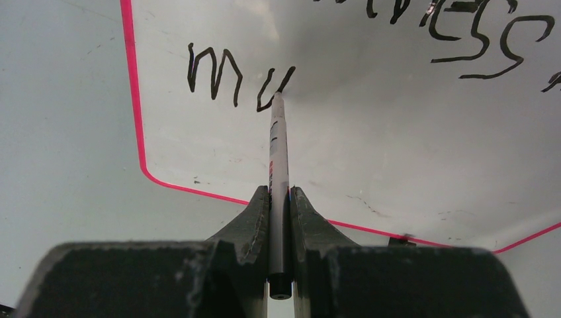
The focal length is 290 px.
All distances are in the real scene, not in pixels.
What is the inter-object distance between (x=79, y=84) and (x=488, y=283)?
14.14 inches

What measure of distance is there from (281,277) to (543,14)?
0.18m

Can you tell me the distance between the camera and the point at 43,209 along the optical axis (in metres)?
0.29

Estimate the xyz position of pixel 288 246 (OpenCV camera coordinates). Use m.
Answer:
(0.002, 0.032, 0.106)

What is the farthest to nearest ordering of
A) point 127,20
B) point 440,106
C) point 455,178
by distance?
1. point 455,178
2. point 440,106
3. point 127,20

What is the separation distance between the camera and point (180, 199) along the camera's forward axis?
0.31 metres

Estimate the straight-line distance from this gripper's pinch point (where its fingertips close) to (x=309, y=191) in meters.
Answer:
0.13

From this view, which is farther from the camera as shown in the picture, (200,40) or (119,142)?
(119,142)

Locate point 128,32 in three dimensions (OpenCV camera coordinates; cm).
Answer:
(-9.2, -7.6, 16.8)

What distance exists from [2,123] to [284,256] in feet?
1.11

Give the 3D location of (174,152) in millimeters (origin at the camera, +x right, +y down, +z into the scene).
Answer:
(-93, -7, 246)

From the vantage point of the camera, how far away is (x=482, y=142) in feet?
0.70

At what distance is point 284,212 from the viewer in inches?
4.65

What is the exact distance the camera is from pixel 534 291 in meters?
0.39

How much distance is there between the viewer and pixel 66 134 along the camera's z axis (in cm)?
28.9

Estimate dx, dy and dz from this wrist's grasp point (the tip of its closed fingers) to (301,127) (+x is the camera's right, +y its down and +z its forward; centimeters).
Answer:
(1.4, -4.2, 6.5)

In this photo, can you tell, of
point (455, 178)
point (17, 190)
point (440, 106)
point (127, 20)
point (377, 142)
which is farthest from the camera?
point (17, 190)

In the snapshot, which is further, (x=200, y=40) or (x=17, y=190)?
(x=17, y=190)

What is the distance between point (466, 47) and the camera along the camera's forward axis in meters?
0.16

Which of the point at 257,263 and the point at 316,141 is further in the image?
the point at 316,141

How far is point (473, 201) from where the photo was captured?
27.0cm

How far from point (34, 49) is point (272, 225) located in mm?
327

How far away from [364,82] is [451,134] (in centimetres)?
8.4

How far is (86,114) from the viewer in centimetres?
29.2

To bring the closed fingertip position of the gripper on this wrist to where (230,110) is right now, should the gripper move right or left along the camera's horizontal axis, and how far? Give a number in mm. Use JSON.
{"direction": "left", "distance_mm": 38}

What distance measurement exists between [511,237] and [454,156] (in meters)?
0.17

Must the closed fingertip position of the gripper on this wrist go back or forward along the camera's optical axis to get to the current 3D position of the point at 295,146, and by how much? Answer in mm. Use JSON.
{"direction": "forward", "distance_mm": 81}
